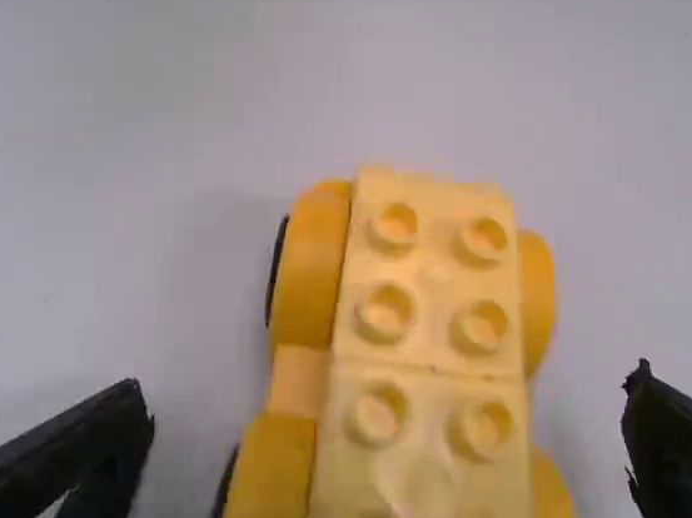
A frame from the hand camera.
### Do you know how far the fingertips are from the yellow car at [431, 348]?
2.3 cm

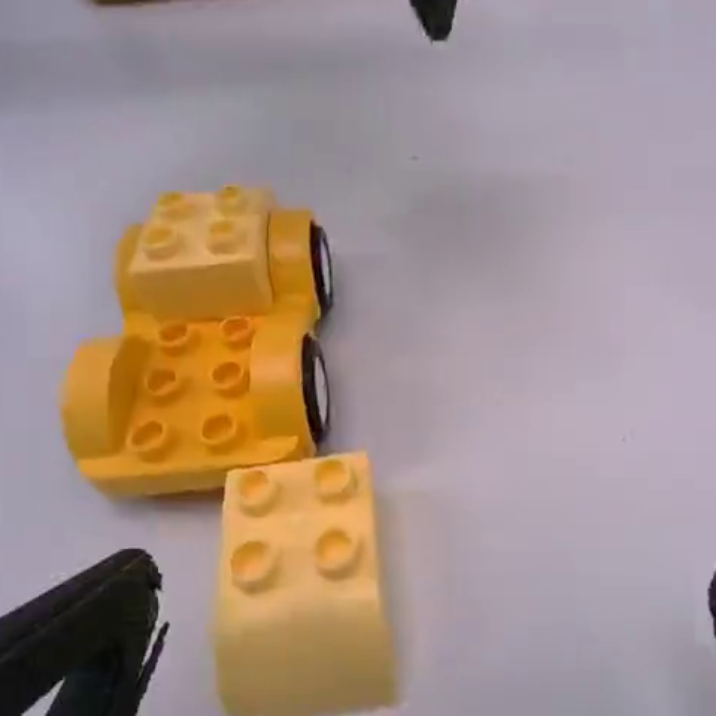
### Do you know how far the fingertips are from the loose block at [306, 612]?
3.4 cm

